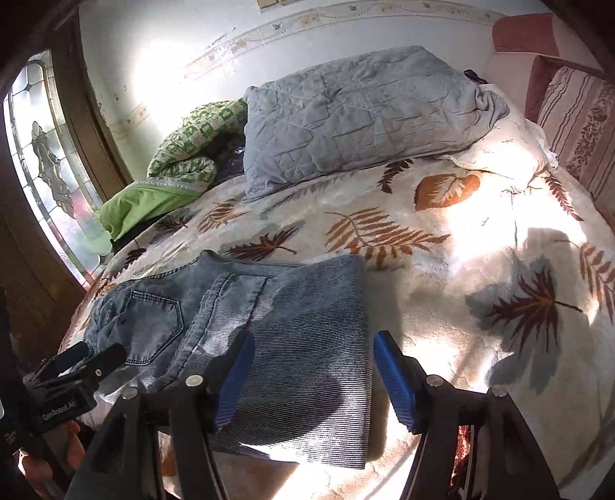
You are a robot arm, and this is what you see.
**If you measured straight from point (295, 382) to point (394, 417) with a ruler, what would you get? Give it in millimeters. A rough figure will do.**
74

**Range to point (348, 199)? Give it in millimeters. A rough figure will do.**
390

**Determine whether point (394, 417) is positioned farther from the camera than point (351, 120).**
No

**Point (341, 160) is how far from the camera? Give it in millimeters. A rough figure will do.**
456

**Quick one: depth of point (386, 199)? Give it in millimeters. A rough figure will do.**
359

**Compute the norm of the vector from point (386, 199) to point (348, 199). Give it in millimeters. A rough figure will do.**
66

